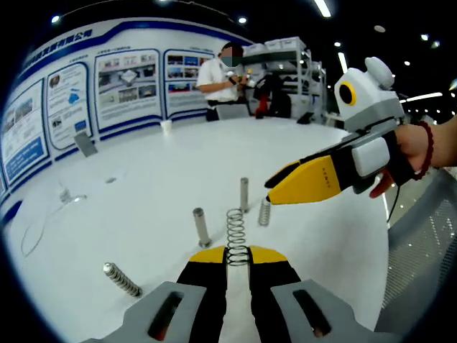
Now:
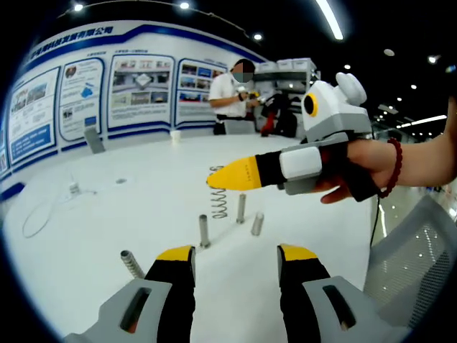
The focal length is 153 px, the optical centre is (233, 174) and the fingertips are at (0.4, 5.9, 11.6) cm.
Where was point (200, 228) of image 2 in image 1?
[196, 224]
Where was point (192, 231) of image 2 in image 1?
[189, 228]
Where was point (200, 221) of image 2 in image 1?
[195, 216]
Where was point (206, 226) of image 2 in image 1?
[203, 221]
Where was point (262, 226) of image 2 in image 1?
[270, 214]
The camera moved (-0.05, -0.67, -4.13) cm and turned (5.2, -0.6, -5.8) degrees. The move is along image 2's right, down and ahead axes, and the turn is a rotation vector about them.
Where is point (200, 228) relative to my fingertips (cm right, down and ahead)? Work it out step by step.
In image 1: (196, 224)
Lens distortion: small
With the camera's turn undone = (196, 224) rotated by (-5.2, 0.6, 5.8) degrees = (191, 236)
Disparity in x = 191 − 200 = -9 px, too small to triangulate
Estimated depth ≈ 19.9 cm
Right of the camera ≈ -4.5 cm
Down from the camera ≈ 7.4 cm
Offset = (right, down, depth) − fingertips = (-4.5, 7.4, 19.9) − (0.4, 5.9, 11.6) = (-4.9, 1.5, 8.3) cm
Between the fingers? no
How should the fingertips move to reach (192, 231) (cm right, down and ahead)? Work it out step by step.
In image 1: (189, 228)
Lens distortion: small
With the camera's turn undone = (189, 228) rotated by (-5.2, 0.6, 5.8) degrees = (183, 239)
Disparity in x = 183 − 192 = -9 px, too small to triangulate
Estimated depth ≈ 24.4 cm
Right of the camera ≈ -7.1 cm
Down from the camera ≈ 9.7 cm
Offset = (right, down, depth) − fingertips = (-7.1, 9.7, 24.4) − (0.4, 5.9, 11.6) = (-7.5, 3.8, 12.8) cm
Between the fingers? no
